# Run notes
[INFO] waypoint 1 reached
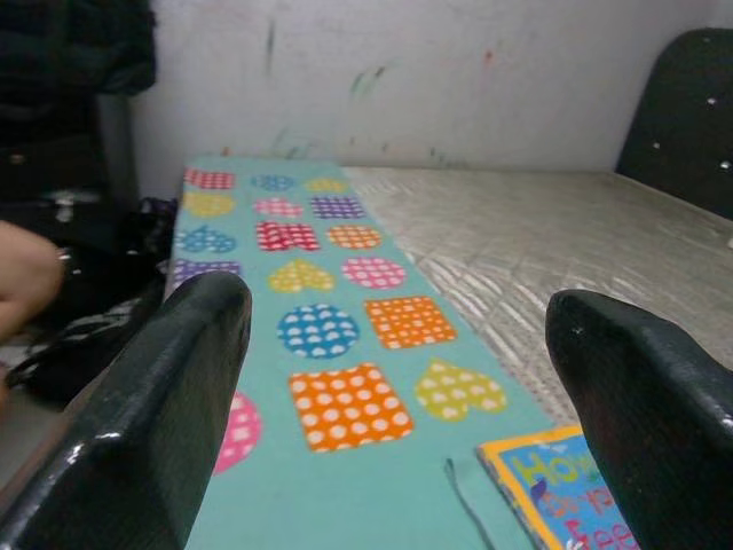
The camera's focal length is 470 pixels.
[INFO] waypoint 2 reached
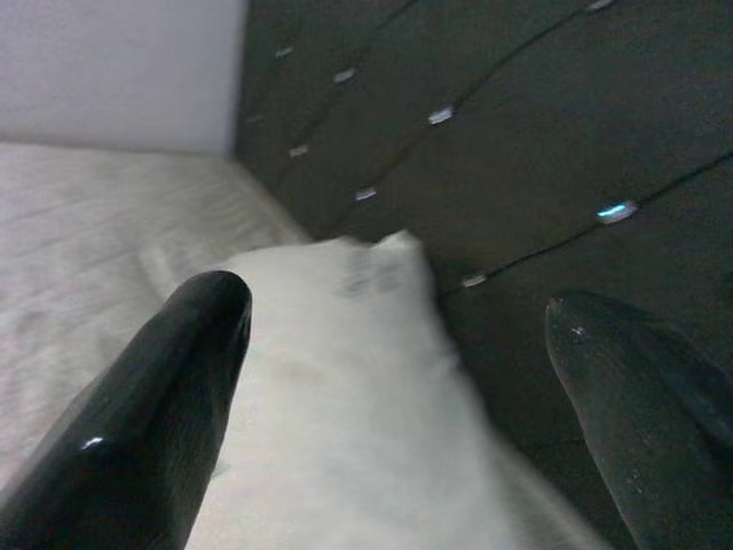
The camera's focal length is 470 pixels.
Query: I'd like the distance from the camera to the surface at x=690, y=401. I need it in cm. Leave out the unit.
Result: 6.1
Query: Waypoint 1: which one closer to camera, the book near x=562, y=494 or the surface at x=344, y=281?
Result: book near x=562, y=494
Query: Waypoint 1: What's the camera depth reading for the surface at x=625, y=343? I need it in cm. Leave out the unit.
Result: 7.5
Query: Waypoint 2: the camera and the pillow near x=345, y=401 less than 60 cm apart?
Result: yes
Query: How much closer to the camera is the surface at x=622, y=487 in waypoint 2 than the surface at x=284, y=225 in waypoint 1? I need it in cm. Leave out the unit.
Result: 94.9
